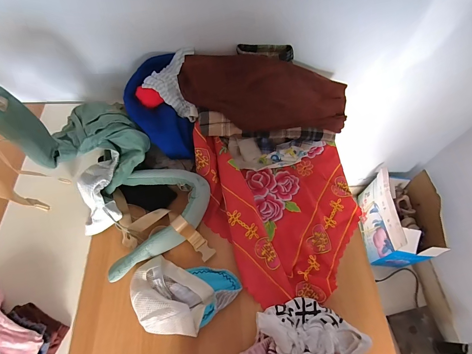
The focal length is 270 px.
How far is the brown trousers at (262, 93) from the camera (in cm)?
63.2
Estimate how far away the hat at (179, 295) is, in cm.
52.2
